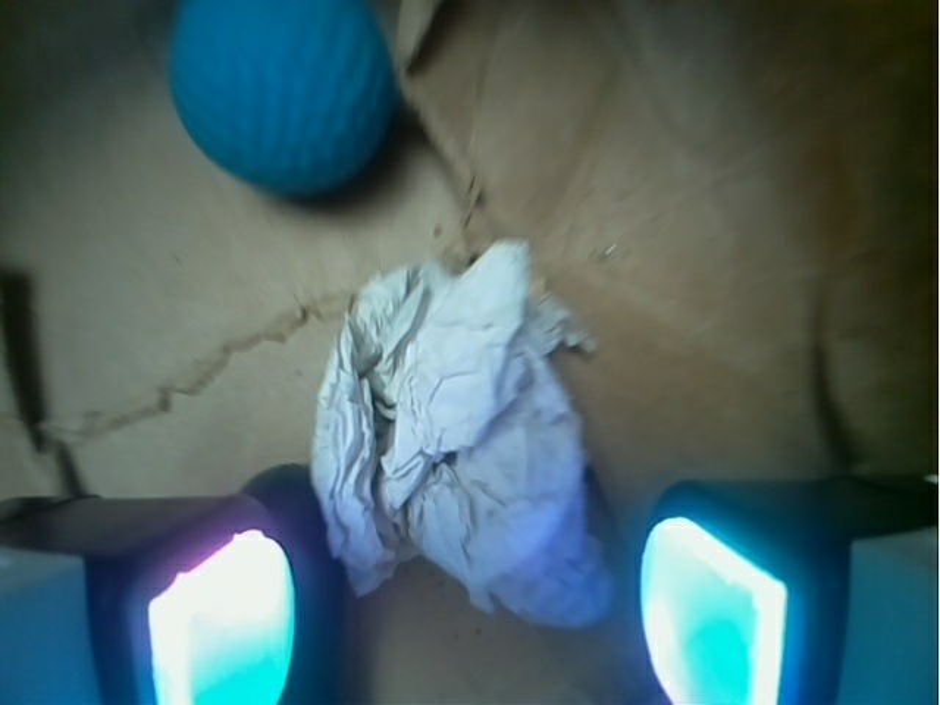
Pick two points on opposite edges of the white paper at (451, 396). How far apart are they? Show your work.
True size ≈ 5.3 cm
Edges: (441, 268), (466, 585)
Apparent size = √((466 - 441)² + (585 - 268)²) = 318 px
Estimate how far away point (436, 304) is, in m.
0.072
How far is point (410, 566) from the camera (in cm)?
10.1
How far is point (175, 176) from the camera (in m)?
0.104
